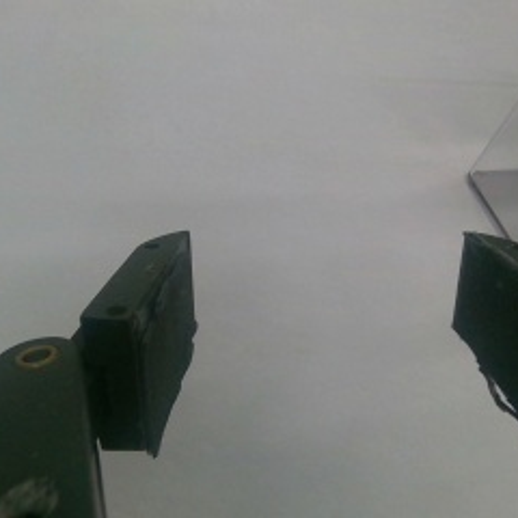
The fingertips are 41 mm off the work surface.
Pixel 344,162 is 0 mm above the work surface.
